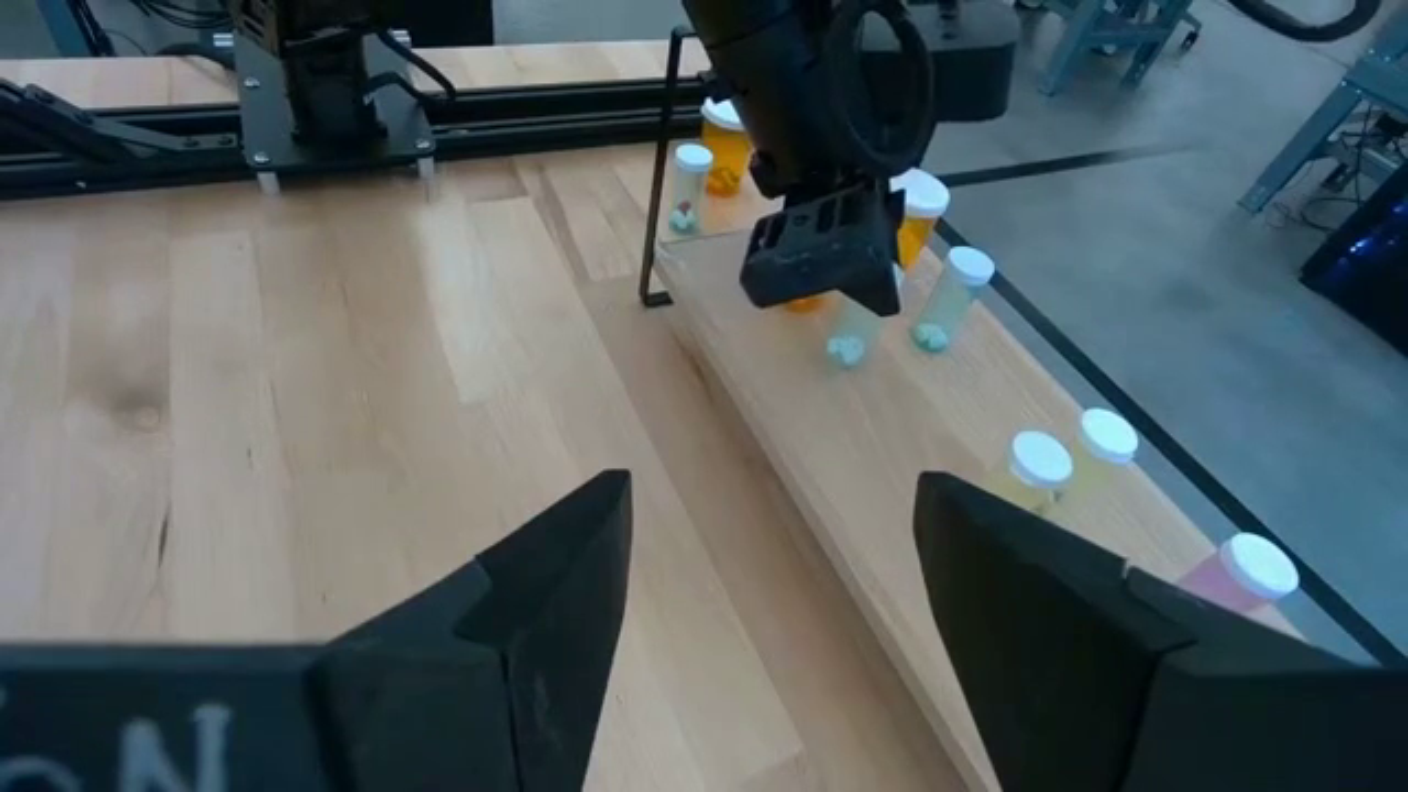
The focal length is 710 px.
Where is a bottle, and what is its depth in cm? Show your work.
Pixel: (964, 276)
Edge pixels: (926, 351), (977, 251)
Apparent size = √((977 - 926)² + (351 - 251)²) = 112 px
Real size ≈ 6.6 cm
Distance = focal length × real size / apparent size = 710 × 6.6 / 112 = 41.8 cm
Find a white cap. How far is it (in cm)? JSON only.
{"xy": [1259, 564], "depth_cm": 28.5}
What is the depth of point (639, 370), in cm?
44.6
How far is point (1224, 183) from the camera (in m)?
2.818
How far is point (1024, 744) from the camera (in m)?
0.079
